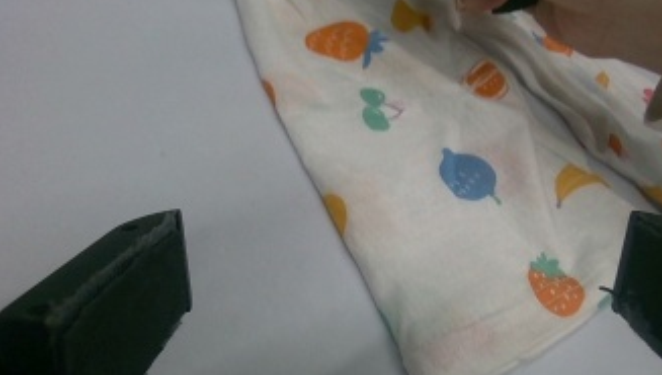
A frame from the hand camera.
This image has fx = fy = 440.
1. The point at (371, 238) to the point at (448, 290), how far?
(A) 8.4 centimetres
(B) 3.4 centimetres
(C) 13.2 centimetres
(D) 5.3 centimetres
(B) 3.4 centimetres
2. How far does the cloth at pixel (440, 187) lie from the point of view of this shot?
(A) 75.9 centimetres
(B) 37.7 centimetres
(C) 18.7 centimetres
(C) 18.7 centimetres
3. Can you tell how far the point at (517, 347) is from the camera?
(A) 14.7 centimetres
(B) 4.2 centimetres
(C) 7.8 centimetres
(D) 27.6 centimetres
(A) 14.7 centimetres
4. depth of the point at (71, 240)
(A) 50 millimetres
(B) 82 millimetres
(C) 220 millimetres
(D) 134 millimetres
(D) 134 millimetres
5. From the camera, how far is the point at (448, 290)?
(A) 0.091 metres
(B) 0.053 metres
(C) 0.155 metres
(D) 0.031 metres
(C) 0.155 metres
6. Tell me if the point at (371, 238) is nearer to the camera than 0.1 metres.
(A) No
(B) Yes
(A) No
